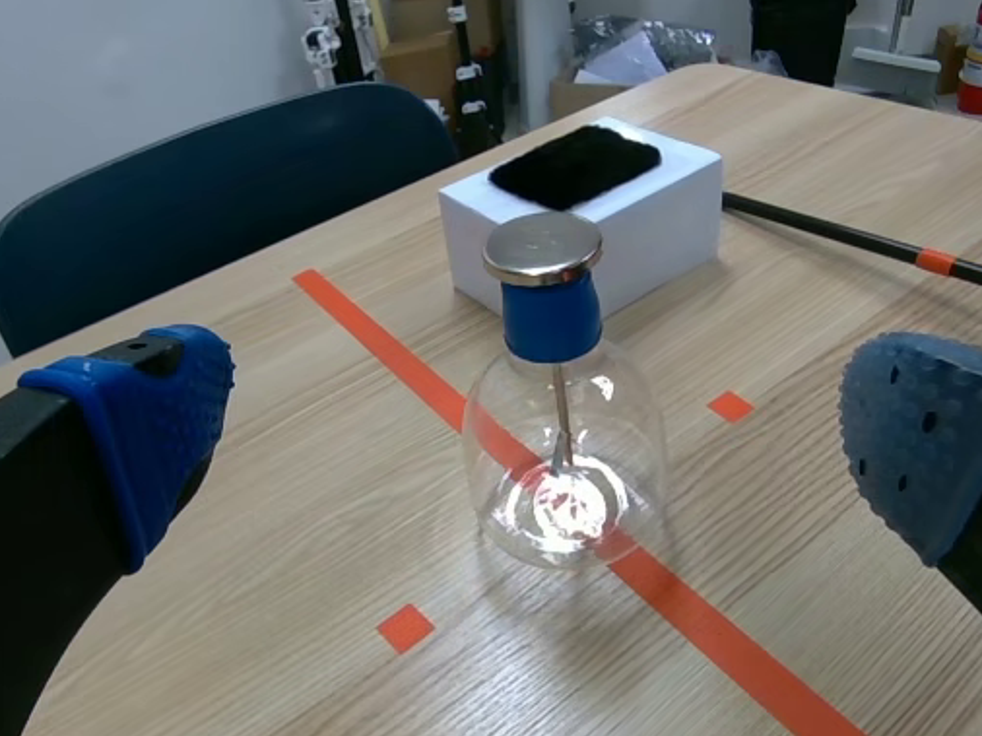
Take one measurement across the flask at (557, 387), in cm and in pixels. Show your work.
True size ≈ 15.8 cm
Edges: (540, 215), (576, 566)
Size in pixels = √((576 − 540)² + (566 − 215)²) = 353 px
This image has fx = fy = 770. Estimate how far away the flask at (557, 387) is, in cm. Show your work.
Depth = focal length × true size ÷ size in pixels = 770 × 15.8 ÷ 353 = 34.5 cm
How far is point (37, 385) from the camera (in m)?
0.089
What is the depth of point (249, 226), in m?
0.679
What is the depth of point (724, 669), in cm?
31.0
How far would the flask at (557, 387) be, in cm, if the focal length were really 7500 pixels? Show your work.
Depth = focal length × true size ÷ size in pixels = 7500 × 15.8 ÷ 353 = 335.7 cm
